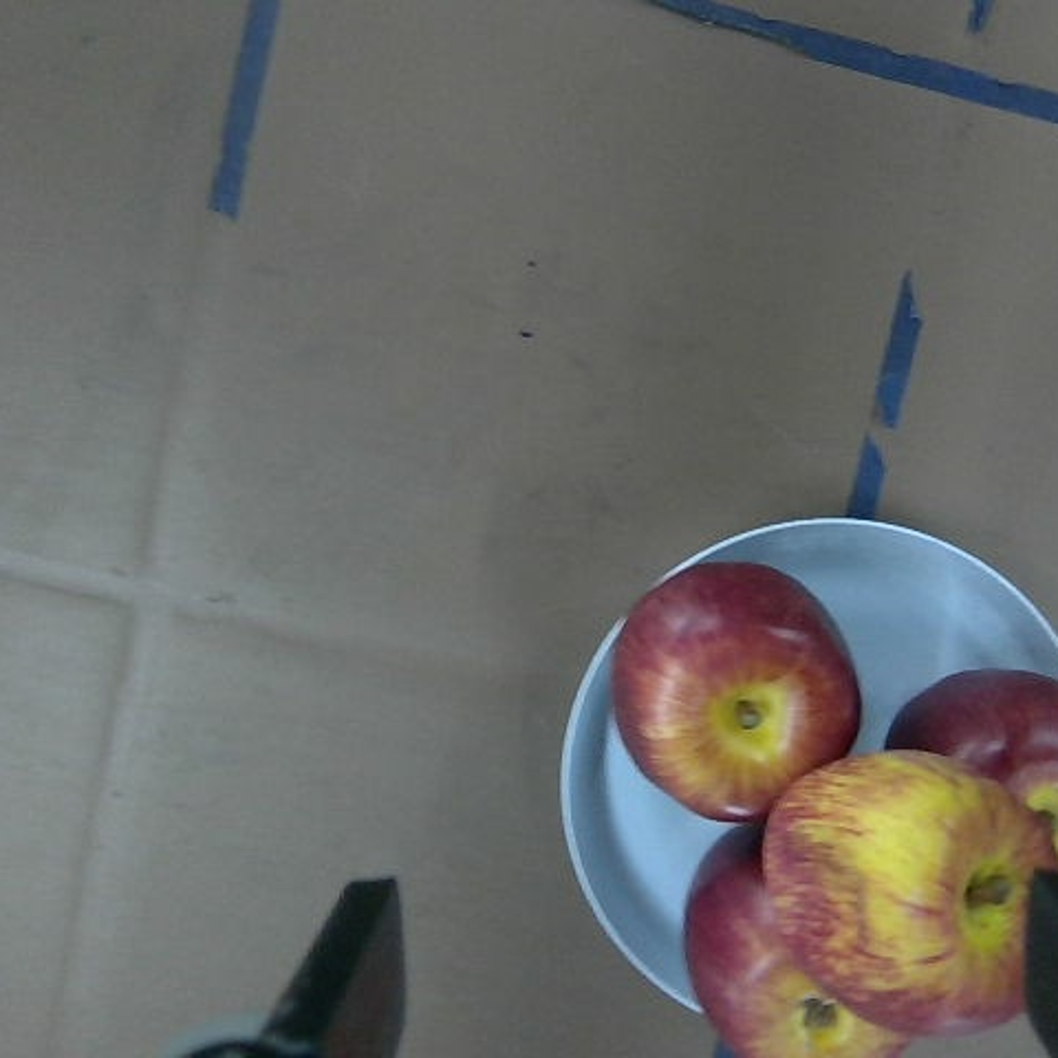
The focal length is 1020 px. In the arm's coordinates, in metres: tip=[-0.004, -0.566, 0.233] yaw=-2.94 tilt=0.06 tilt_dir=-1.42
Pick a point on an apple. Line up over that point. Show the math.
Apple: at (739, 695)
Spot straight below the gripper: (676, 722)
Gap right in the image ~ 0.018 m
Gap up in the image ~ 0.008 m
Image right, in the arm's axes = (cos(yaw), sin(yaw)) = (cos(-2.94), sin(-2.94)) = (-0.980, -0.200)
Image up, in the arm's axes = (-sin(yaw), cos(yaw)) = (0.200, -0.980)
Move = gap right * image right + gap up * image up = 0.018 * (-0.980, -0.200) + 0.008 * (0.200, -0.980) = (-0.016, -0.011) m
Target = tip + move = (-0.004, -0.566) + (-0.016, -0.011) = (-0.020, -0.577) m
Length of the move = sqrt((-0.016)**2 + (-0.011)**2) = 0.019 m
Lined up already (within 0.02 m)? 0.019 < 0.02, so yes
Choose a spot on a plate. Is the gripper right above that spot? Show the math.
Plate: at (920, 607)
Spot straight below the gripper: (676, 722)
Gap right in the image ~ 0.087 m
Gap up in the image ~ 0.024 m
Image right, in the arm's axes = (cos(yaw), sin(yaw)) = (cos(-2.94), sin(-2.94)) = (-0.980, -0.200)
Image up, in the arm's axes = (-sin(yaw), cos(yaw)) = (0.200, -0.980)
Move = gap right * image right + gap up * image up = 0.087 * (-0.980, -0.200) + 0.024 * (0.200, -0.980) = (-0.080, -0.041) m
Target = tip + move = (-0.004, -0.566) + (-0.080, -0.041) = (-0.084, -0.607) m
Length of the move = sqrt((-0.080)**2 + (-0.041)**2) = 0.090 m
Lined up (within 0.02 m)? 0.090 >= 0.02, so no
